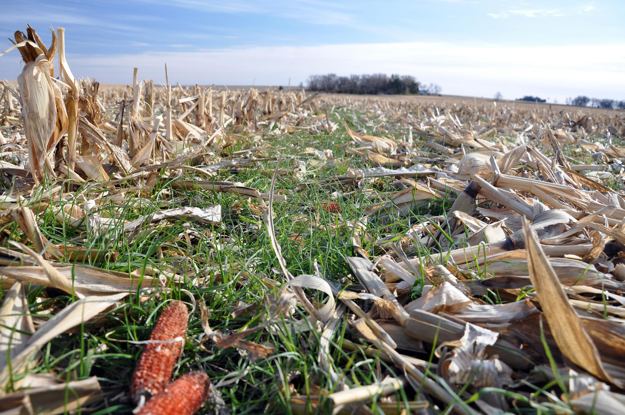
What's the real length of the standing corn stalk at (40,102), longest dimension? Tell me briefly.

Estimated 0.42 m.

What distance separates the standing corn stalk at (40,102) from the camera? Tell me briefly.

Depth: 1.21 m.

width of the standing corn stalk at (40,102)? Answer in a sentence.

I'd estimate 0.11 m.

